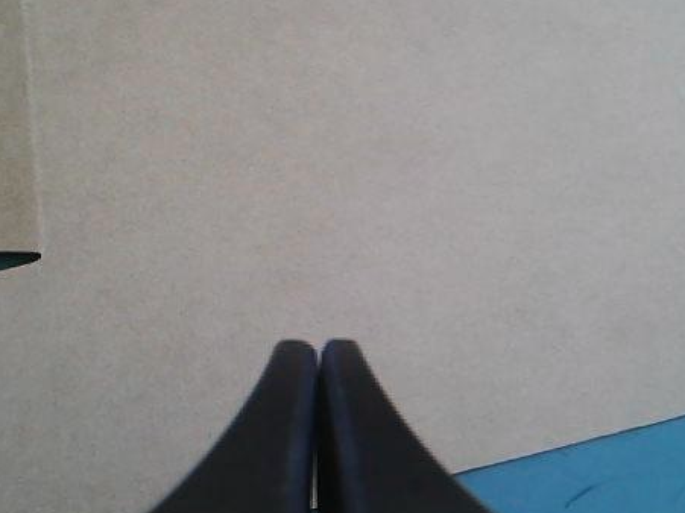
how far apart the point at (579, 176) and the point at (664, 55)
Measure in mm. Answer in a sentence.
The segment joining the point at (579, 176) and the point at (664, 55) has a length of 66 millimetres.

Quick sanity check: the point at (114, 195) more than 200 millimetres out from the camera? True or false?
True

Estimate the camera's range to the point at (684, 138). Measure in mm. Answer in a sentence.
The camera is separated from the point at (684, 138) by 276 millimetres.

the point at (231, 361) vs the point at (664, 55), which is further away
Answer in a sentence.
Comparing the point at (231, 361) with the point at (664, 55), the object at greater depth is the point at (664, 55).

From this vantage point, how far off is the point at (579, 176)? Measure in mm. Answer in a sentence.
The camera is separated from the point at (579, 176) by 270 millimetres.

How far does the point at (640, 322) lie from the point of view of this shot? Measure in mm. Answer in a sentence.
In camera coordinates, the point at (640, 322) has a depth of 249 millimetres.

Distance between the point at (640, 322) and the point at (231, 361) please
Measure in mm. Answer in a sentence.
The real-world distance between the point at (640, 322) and the point at (231, 361) is approximately 131 millimetres.

